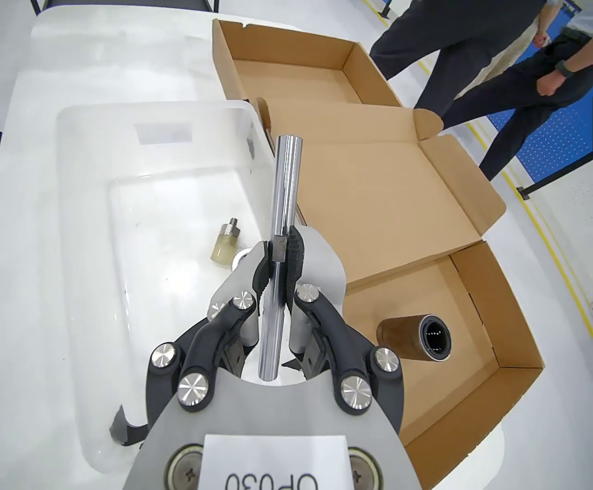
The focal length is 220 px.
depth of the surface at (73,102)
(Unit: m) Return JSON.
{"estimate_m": 0.316}
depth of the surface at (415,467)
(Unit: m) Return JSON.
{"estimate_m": 0.218}
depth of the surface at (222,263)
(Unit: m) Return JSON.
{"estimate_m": 0.271}
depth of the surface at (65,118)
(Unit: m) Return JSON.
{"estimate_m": 0.201}
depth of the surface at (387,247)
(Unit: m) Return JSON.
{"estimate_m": 0.280}
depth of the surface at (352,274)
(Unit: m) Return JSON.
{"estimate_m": 0.252}
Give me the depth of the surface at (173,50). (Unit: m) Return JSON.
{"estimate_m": 0.409}
